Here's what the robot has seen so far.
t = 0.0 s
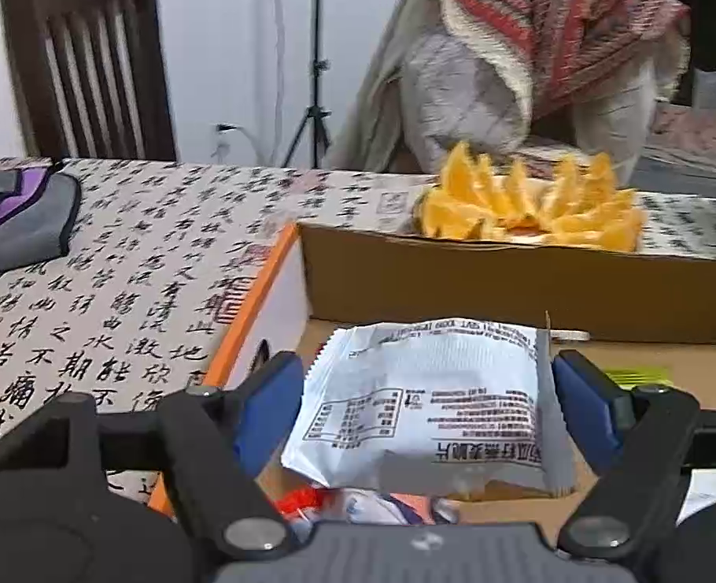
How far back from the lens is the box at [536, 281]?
0.348 meters

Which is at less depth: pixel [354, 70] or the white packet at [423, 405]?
The white packet at [423, 405]

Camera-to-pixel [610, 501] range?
0.066 meters

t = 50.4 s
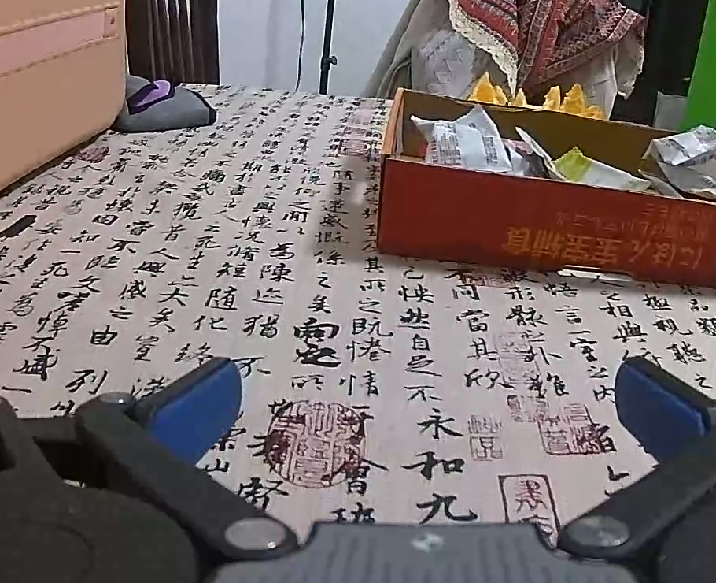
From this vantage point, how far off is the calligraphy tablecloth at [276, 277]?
0.373 meters

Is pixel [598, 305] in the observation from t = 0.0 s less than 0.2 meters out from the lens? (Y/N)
N

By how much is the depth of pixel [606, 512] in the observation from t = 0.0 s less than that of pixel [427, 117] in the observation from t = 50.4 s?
0.511 meters

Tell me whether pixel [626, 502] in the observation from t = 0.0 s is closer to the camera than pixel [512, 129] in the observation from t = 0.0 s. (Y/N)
Y

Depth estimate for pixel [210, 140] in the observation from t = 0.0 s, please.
1.485 meters

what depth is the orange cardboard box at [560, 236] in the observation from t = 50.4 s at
0.387 meters

